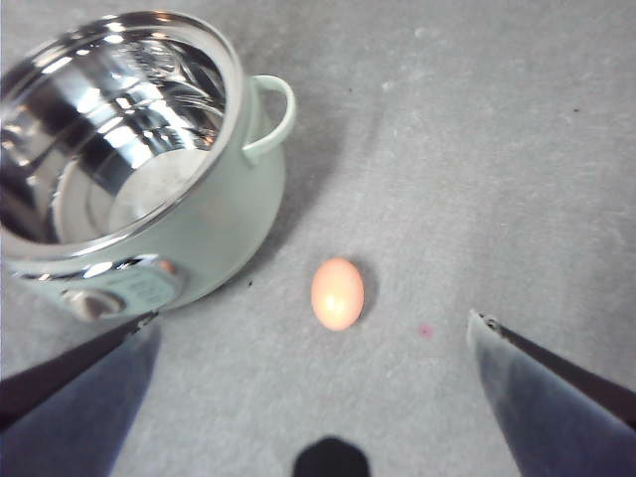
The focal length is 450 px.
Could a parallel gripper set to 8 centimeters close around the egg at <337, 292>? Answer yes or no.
yes
